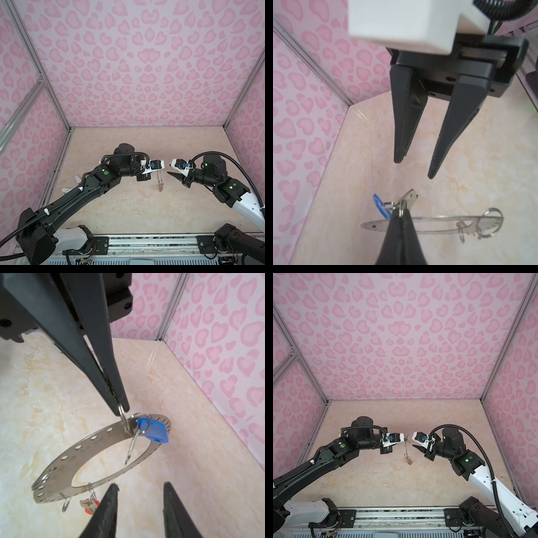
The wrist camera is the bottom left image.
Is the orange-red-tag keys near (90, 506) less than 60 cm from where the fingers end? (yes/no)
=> Yes
